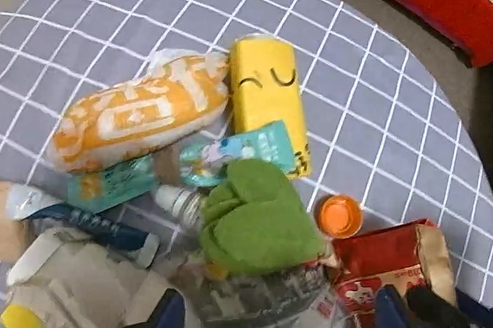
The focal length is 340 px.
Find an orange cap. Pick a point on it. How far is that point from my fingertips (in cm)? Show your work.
Where the fingertips would meet: pixel (277, 294), depth ≈ 13.1 cm
Orange cap: pixel (340, 217), depth ≈ 23.4 cm
Ahead = object depth - fingertip depth = 23.4 - 13.1 = 10.3 cm
Right of the fingertips ≈ 4.4 cm
Down from the fingertips ≈ -2.8 cm
Total distance = √(ahead² + right² + down²) = √(10.3² + 4.4² + (-2.8)²) = 11.5 cm
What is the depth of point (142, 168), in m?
0.19
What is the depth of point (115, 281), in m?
0.15
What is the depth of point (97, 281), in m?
0.14
